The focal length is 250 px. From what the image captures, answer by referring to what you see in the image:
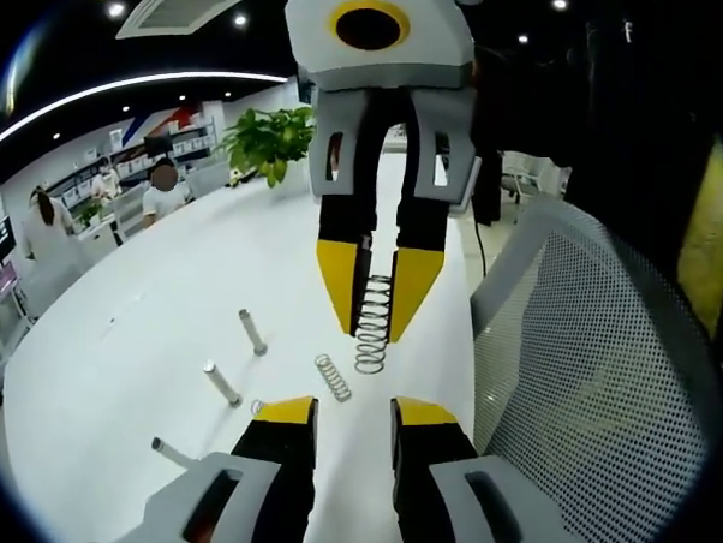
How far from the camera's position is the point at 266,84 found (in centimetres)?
456.3

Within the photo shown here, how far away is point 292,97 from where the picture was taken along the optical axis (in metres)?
4.820

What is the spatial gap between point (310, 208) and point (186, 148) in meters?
5.846

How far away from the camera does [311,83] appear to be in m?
1.683

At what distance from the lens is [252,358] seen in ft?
0.822

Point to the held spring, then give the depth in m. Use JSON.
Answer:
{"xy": [371, 326], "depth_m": 0.125}

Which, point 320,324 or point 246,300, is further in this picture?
point 246,300

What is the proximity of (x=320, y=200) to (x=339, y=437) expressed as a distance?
0.179m

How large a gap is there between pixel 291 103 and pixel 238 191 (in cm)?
537.1

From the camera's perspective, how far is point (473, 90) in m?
0.093

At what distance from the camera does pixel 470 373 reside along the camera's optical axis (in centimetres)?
21.9

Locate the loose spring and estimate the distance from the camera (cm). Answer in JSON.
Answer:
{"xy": [332, 377], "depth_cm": 22.8}

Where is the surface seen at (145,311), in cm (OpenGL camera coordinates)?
(-38.3, -6.7, -32.6)

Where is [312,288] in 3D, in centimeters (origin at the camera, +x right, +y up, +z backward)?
(-6.9, -2.4, -35.4)

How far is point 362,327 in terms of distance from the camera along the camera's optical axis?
12.6cm

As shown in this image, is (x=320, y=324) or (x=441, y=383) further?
(x=320, y=324)

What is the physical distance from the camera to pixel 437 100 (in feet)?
0.321
